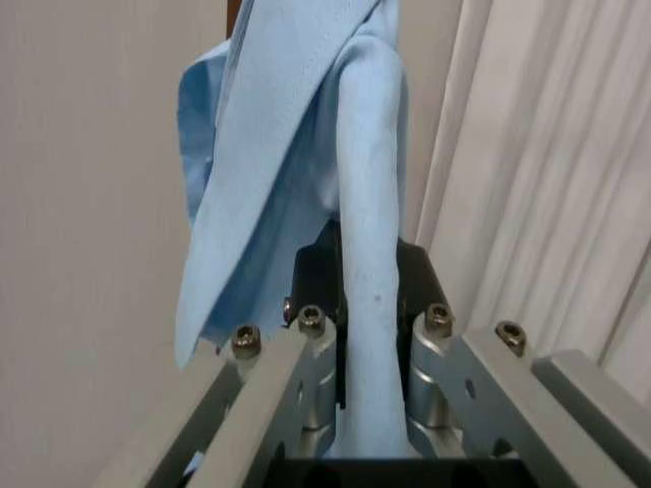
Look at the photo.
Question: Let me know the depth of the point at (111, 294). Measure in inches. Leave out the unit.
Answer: 17.0

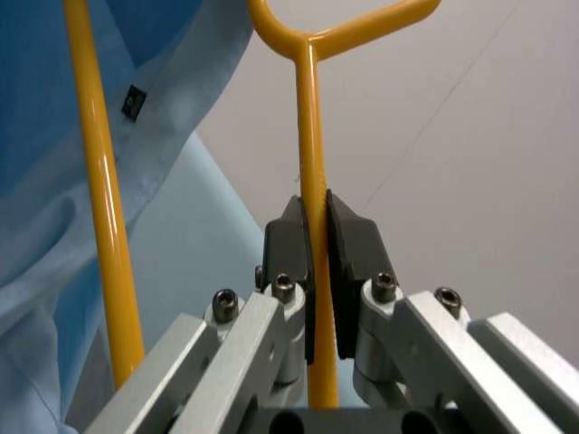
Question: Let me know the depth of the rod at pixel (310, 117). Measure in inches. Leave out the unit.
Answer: 5.5

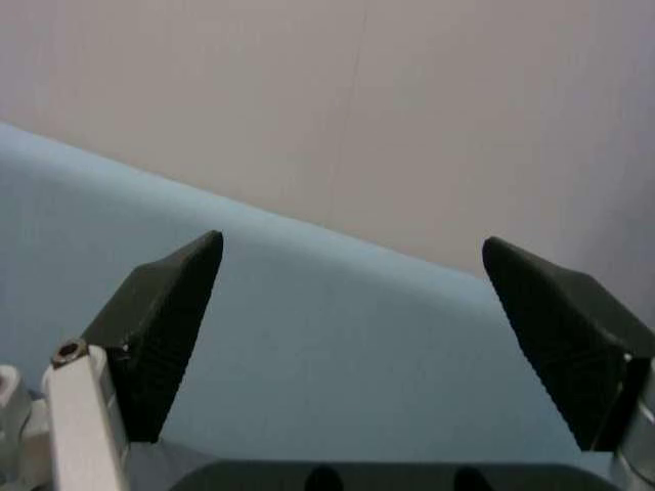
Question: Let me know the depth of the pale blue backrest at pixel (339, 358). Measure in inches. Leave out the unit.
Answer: 26.7

